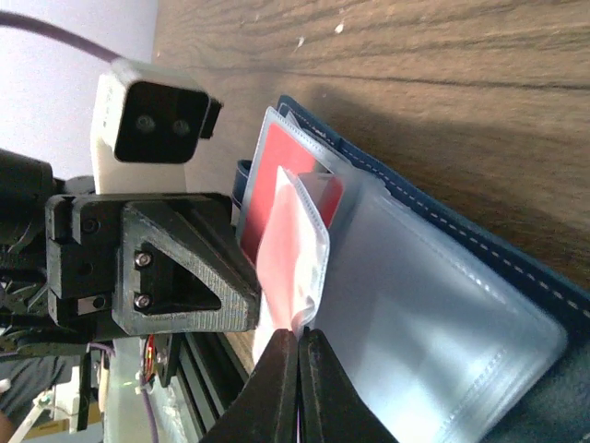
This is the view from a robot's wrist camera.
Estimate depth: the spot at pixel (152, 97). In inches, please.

Approximately 6.1 inches

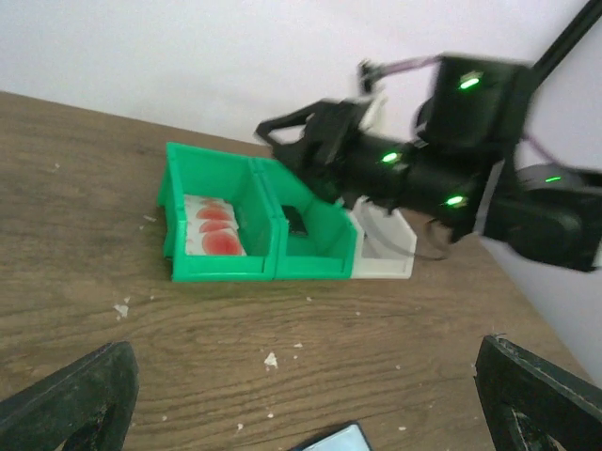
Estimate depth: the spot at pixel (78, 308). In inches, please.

Approximately 13.8 inches

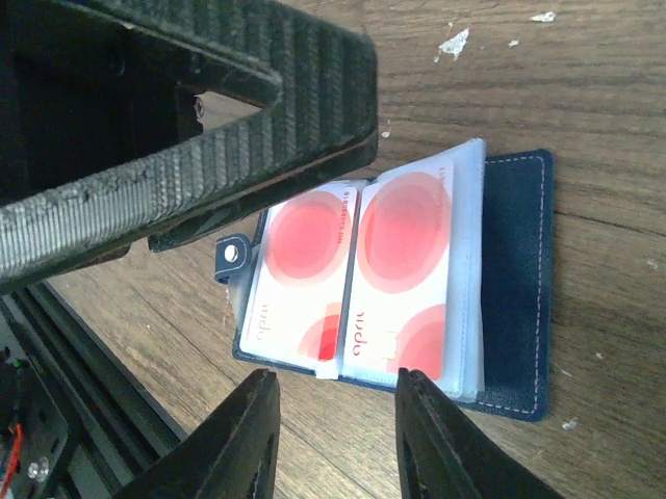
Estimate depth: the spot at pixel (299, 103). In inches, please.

Approximately 2.4 inches

